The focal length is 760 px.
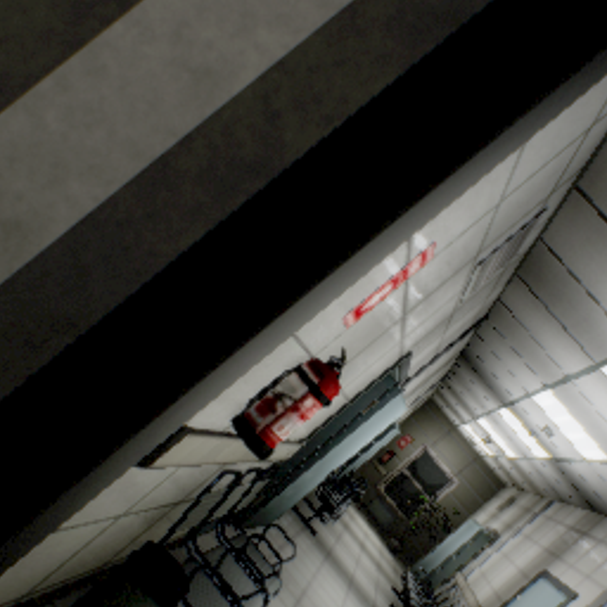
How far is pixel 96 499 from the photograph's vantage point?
243 cm

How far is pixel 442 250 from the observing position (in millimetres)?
3031

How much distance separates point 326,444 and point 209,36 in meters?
5.25

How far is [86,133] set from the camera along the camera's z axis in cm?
220

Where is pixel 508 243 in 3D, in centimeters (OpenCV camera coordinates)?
(114, -31, 411)

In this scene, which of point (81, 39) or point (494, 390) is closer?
point (81, 39)

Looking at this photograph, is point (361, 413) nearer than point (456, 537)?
Yes

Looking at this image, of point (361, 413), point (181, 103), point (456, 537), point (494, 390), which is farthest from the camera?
point (456, 537)

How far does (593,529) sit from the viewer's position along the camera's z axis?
963 cm

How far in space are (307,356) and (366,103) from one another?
110cm

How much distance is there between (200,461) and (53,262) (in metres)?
1.05

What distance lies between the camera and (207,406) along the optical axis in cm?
244

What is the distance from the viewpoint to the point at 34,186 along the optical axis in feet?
7.20

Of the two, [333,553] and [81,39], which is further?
[333,553]

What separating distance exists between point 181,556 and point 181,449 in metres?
3.21

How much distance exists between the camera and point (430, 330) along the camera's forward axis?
17.5ft

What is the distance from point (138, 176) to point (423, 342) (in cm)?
384

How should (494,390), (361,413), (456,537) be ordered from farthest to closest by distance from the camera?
(456,537)
(494,390)
(361,413)

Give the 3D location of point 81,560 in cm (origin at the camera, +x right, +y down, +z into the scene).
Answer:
(-92, 110, 320)

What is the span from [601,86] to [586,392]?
451 cm

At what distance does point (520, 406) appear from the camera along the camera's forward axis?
9656 millimetres

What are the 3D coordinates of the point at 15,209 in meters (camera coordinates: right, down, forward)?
(-0.77, -0.24, 2.19)

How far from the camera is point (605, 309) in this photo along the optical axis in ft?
15.8
